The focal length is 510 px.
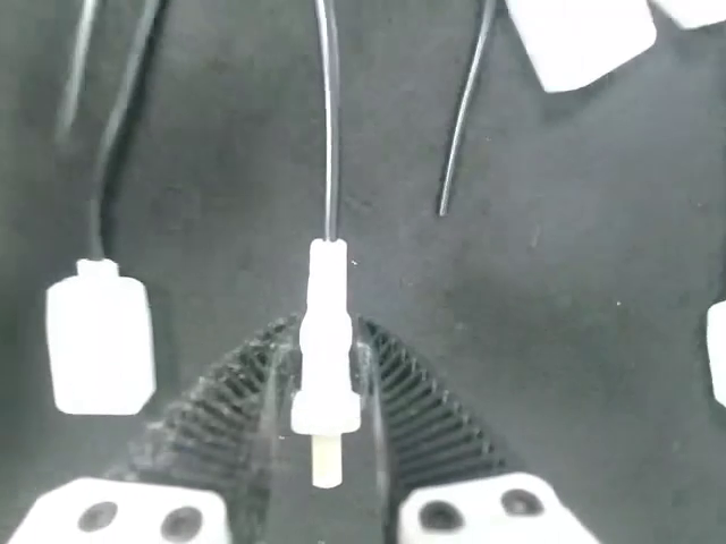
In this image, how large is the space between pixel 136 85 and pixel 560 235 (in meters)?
0.170

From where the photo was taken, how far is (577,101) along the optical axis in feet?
0.641

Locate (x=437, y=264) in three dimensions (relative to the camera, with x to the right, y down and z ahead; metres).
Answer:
(0.033, 0.000, 0.207)

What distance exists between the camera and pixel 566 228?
206 millimetres

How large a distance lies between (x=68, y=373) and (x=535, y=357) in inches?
7.25

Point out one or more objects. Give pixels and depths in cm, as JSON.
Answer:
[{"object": "thin white two-prong plug", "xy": [324, 360], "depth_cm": 11.9}, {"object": "white outlet socket", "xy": [100, 343], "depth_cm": 19.0}]

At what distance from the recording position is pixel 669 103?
0.647ft

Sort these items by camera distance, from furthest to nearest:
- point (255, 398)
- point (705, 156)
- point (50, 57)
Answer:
1. point (705, 156)
2. point (50, 57)
3. point (255, 398)

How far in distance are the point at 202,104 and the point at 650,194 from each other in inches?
6.93

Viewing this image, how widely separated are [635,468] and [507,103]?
6.78 inches

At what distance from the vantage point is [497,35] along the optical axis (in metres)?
0.188

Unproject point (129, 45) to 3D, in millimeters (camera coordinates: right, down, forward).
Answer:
(-80, -77, 182)

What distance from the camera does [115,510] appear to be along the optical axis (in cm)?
7.5

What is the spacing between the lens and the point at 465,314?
21.2cm

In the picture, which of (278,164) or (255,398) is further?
(278,164)

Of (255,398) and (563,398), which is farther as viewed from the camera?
(563,398)

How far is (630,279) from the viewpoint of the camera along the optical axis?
0.213 metres

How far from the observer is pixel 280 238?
0.658 feet
